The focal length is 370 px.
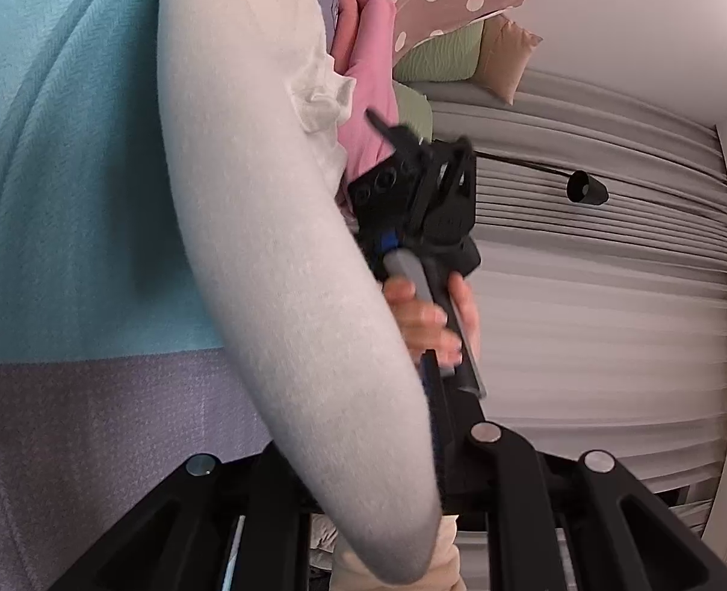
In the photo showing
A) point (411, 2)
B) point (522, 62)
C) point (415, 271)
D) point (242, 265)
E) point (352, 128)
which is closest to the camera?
point (242, 265)

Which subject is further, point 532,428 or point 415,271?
point 532,428

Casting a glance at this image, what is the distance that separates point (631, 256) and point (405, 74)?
1221 mm

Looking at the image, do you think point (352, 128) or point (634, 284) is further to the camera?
point (634, 284)

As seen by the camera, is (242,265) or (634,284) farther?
(634,284)

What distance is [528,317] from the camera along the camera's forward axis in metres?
1.341

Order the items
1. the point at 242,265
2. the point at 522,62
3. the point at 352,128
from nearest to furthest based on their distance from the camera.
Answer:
the point at 242,265, the point at 352,128, the point at 522,62

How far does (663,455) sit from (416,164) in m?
1.825

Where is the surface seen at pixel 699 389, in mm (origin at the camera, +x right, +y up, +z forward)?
(1576, -499, 1171)

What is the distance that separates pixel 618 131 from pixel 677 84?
475 mm

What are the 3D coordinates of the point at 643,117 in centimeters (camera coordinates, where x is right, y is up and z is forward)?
(140.0, 88.4, 129.8)

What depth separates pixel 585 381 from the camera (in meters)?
1.282

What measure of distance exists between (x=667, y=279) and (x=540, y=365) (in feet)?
2.459

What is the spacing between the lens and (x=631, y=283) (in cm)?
127.6

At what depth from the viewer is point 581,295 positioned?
4.303 feet

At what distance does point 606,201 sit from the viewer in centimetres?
129.2

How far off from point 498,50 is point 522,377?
129.9 cm

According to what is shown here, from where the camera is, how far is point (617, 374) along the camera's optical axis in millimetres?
1260

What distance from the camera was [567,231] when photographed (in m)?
1.310

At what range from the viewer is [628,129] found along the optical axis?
1304mm

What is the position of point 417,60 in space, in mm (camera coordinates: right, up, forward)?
(188, 876, 1169)

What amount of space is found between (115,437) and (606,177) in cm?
175.4

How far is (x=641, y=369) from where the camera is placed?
4.071 feet
